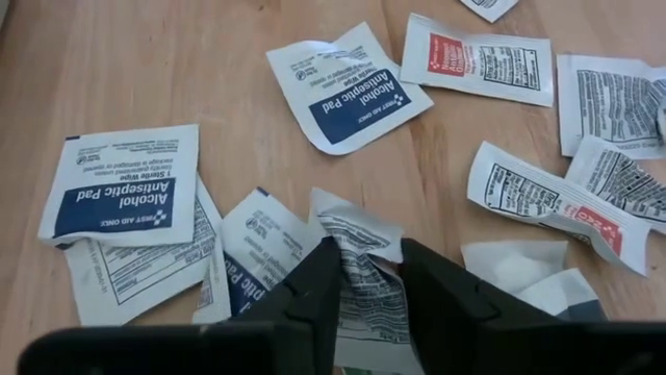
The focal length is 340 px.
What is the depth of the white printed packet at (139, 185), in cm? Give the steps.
Physical size: about 5.1 cm
Edges: (52, 185), (196, 185)
Size in pixels = 196 - 52 = 144 px
Distance = focal length * physical size / size in pixels = 340 * 5.1 / 144 = 12.0 cm
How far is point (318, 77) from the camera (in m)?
0.14
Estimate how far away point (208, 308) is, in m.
0.11
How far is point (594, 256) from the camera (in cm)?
11.4
